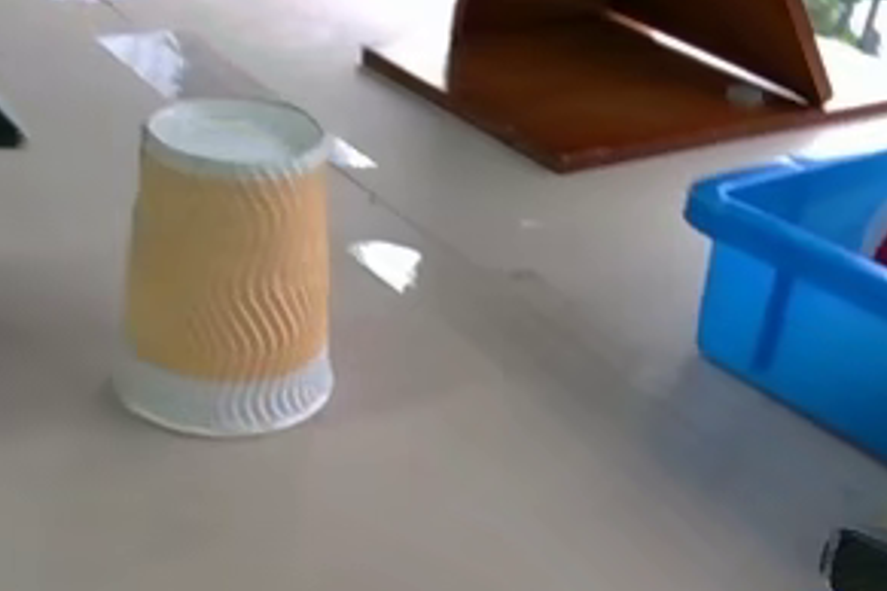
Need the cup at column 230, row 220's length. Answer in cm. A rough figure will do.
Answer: Maybe 10 cm.
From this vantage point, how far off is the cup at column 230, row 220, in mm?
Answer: I'd say 333 mm.
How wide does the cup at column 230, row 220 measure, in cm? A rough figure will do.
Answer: Around 6 cm, I'd say.
